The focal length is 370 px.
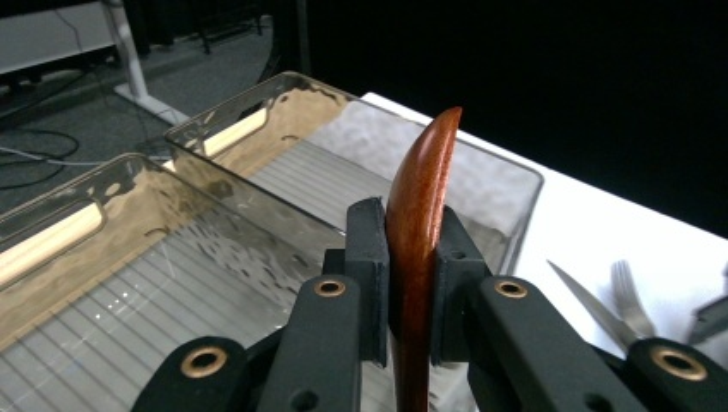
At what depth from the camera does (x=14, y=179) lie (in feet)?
3.933

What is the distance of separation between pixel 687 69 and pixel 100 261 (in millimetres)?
719

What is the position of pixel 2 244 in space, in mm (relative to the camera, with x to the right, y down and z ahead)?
(-203, 21, 208)

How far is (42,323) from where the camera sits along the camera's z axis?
9.42 inches

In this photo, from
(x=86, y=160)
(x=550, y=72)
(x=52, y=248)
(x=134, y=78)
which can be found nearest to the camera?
(x=52, y=248)

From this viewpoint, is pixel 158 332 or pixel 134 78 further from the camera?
pixel 134 78

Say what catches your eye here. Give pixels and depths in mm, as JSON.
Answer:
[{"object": "reddish-brown wooden utensil", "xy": [419, 225], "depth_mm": 82}]

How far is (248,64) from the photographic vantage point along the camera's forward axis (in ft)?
6.499

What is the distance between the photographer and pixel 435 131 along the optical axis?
88mm

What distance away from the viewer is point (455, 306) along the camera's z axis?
78 mm

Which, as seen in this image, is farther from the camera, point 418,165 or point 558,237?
point 558,237

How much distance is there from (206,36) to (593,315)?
2361 millimetres

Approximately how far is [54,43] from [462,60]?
4.376ft

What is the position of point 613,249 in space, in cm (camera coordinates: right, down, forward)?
(23.9, 4.1, 35.4)

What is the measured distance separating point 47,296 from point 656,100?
736 millimetres

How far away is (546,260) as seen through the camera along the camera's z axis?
33.3cm

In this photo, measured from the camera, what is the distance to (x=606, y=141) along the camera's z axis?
60.7cm

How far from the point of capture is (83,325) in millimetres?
242
